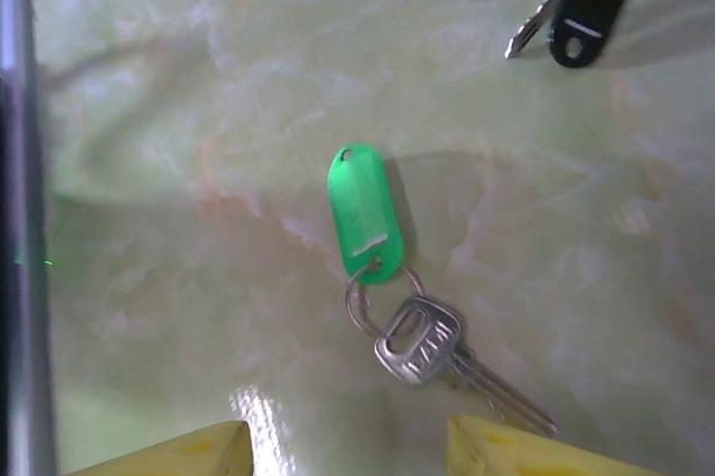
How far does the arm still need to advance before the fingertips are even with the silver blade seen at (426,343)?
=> ~4 centimeters.
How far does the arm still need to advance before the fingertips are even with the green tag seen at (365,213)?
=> ~7 centimeters.
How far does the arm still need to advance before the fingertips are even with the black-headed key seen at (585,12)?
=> ~9 centimeters.
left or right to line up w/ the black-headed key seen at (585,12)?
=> Right.
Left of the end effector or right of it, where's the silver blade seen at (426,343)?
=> Right.
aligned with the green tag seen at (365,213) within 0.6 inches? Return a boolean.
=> False
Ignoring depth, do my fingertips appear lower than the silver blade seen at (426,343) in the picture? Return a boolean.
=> True.
